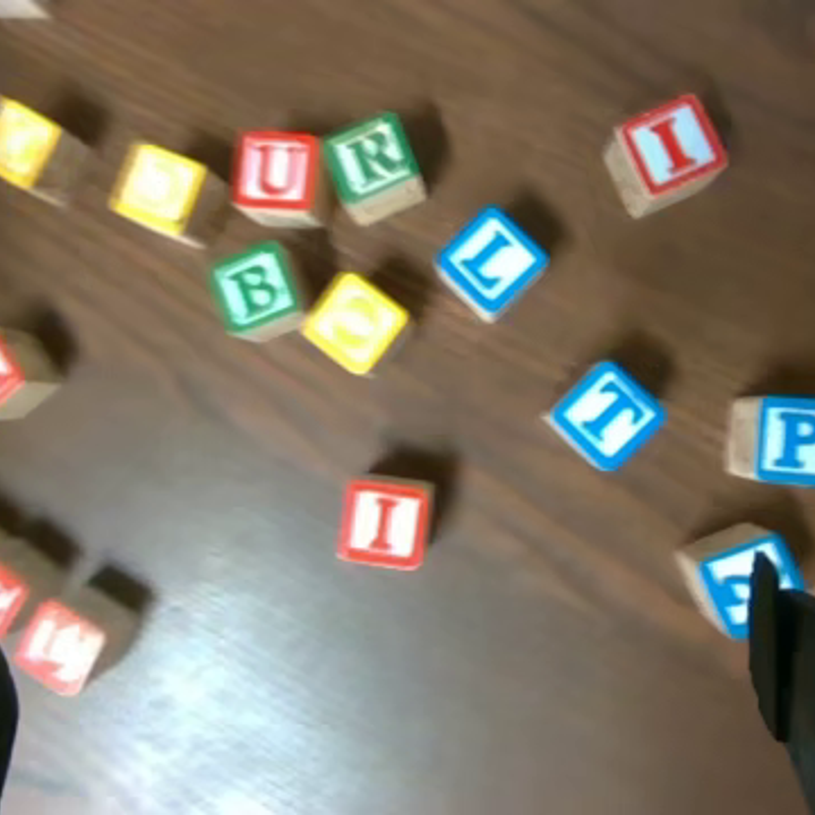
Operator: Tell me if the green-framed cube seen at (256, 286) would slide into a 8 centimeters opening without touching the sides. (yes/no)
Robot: yes
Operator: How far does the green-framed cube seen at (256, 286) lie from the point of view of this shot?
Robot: It's about 28.8 centimeters away.
